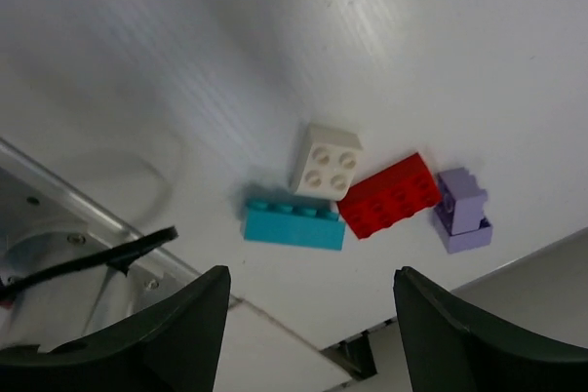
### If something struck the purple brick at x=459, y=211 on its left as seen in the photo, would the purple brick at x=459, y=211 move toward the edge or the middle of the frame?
the edge

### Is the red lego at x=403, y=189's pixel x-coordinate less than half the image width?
no

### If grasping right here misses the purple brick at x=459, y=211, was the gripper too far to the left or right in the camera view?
left

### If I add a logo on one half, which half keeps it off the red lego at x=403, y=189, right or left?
left

